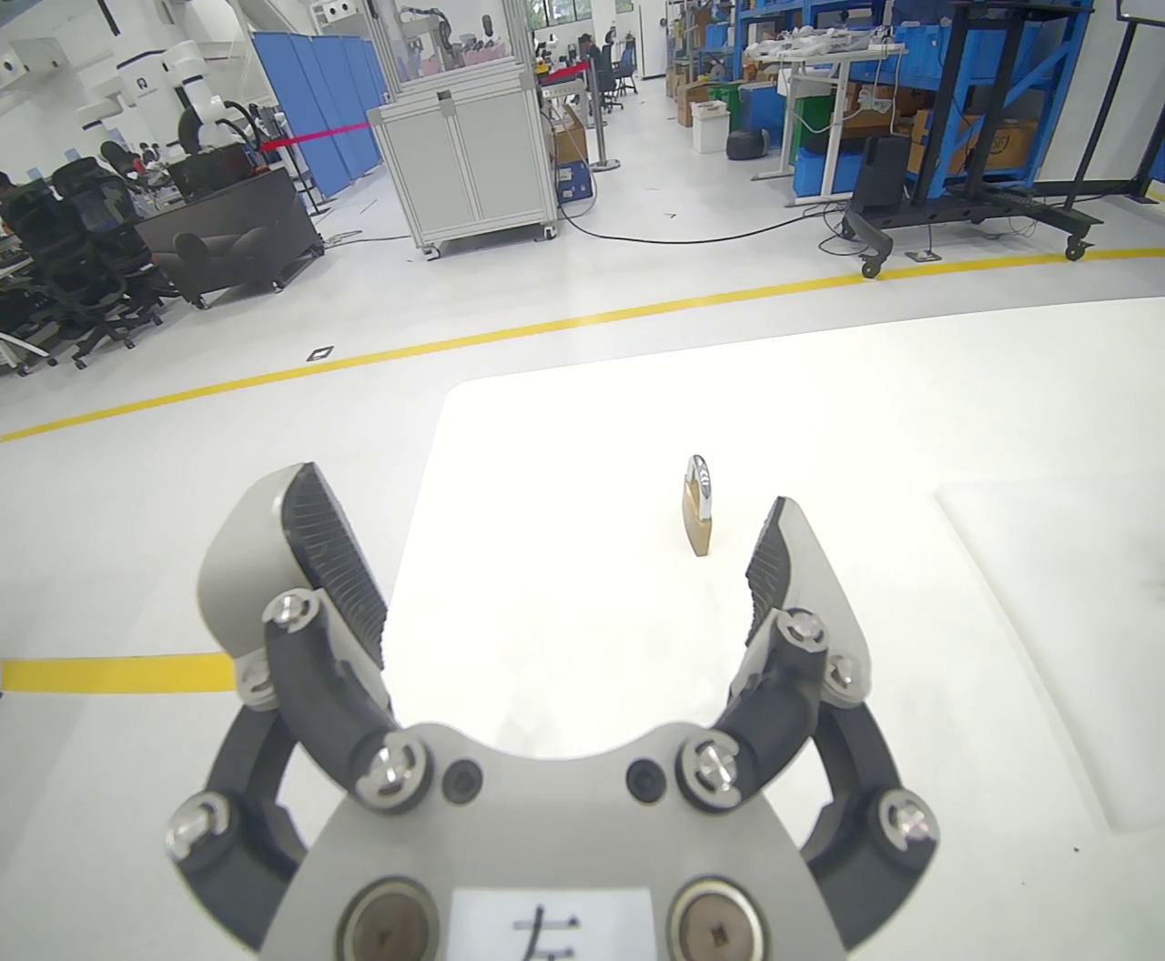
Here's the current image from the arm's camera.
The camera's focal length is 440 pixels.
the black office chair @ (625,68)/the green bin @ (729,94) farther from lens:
the black office chair
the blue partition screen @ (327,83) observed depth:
4449 mm
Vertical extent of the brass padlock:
60 mm
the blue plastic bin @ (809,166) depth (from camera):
2479 mm
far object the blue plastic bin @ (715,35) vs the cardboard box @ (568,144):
the blue plastic bin
